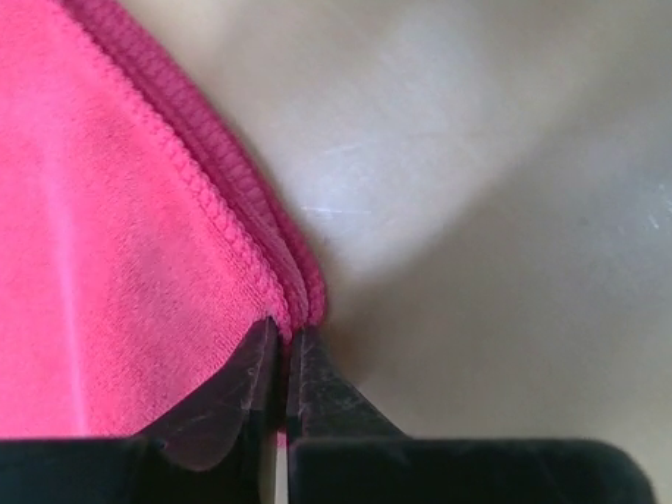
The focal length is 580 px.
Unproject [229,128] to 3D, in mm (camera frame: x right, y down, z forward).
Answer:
(-29, -33, 154)

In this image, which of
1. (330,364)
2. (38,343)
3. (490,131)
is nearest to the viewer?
(330,364)

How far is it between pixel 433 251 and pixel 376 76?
4.5 cm

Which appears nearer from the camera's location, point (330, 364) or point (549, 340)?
point (330, 364)

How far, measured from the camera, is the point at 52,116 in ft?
0.497

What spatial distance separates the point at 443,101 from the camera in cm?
13.9

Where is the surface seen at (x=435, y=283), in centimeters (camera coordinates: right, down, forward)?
(2.5, 0.8, 14.8)

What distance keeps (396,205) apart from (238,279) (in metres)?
0.044

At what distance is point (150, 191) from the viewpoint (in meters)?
0.148

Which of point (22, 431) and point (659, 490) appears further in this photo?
point (22, 431)

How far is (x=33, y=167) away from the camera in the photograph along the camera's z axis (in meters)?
0.156

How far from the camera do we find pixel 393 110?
0.467 feet

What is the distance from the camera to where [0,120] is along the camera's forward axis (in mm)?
156

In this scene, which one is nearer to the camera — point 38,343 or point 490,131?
point 490,131

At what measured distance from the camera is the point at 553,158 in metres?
0.136

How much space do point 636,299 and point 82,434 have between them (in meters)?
0.153

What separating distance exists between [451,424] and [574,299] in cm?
4.6

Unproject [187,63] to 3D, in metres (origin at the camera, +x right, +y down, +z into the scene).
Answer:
(-0.040, -0.051, 0.154)

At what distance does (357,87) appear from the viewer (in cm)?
14.4

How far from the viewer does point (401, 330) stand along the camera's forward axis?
6.00 inches

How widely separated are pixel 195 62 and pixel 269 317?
0.233 ft

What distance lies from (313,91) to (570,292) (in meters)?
0.080

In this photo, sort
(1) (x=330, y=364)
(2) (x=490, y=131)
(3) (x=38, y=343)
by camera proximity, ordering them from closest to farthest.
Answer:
(1) (x=330, y=364)
(2) (x=490, y=131)
(3) (x=38, y=343)
